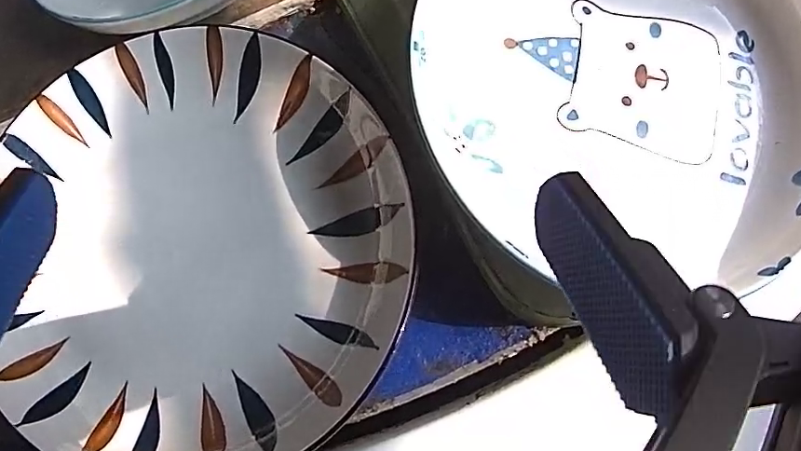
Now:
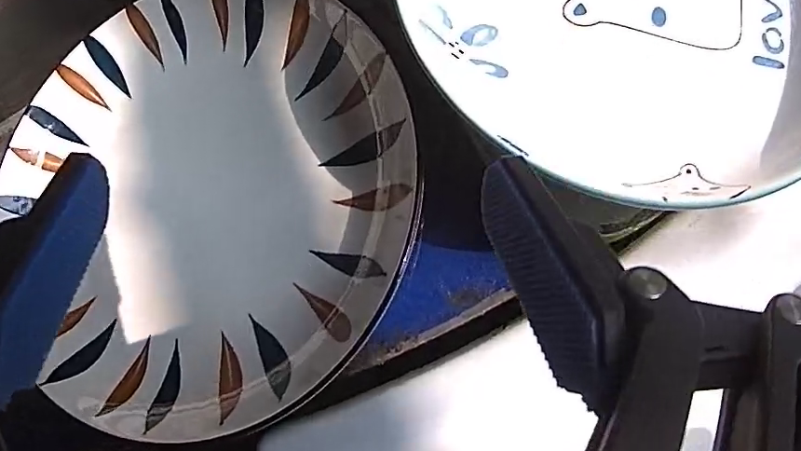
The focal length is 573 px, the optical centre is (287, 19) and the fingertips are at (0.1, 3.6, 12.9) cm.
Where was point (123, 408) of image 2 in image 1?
out of view
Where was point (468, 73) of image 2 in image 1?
[467, 166]
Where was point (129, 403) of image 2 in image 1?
[108, 450]
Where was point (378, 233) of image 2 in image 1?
[377, 305]
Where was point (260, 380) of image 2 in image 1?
[247, 439]
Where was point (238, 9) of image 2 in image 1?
[234, 66]
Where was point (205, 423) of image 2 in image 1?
out of view
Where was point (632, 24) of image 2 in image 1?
[618, 134]
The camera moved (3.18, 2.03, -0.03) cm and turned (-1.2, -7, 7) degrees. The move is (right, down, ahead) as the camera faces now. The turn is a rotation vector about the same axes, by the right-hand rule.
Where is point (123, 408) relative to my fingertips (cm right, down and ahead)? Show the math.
In image 1: out of view, so can't triangulate
Depth ≈ 16.7 cm
Right of the camera ≈ -6.0 cm
Down from the camera ≈ 14.2 cm
Offset = (right, down, depth) - fingertips = (-6.0, 14.2, 16.7) - (0.1, 3.6, 12.9) = (-6.1, 10.6, 3.8) cm
Would closing now pinch that exact spot? no
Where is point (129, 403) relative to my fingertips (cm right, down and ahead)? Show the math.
In image 1: (108, 450)
Lens distortion: noticeable, but triangulation still works here
With the camera's turn undone = (108, 450) rotated by (1.2, 7, -7) degrees = (235, 435)
Shift in x = 235 - 129 = 106 px
Pixels from centre = 235 - 287 = -52 px
Depth = (focal length · move right - pixels from centre · move ahead) / shift = (573 · 3.18 - (-52) · (-0.03)) / 106 = (1822.14 - 1.56) / 106 = 1820.58 / 106 = 17.2 cm
Right of the camera ≈ -5.9 cm
Down from the camera ≈ 14.3 cm
Offset = (right, down, depth) - fingertips = (-5.9, 14.3, 17.2) - (0.1, 3.6, 12.9) = (-6.0, 10.7, 4.3) cm
Would closing now pinch that exact spot? no
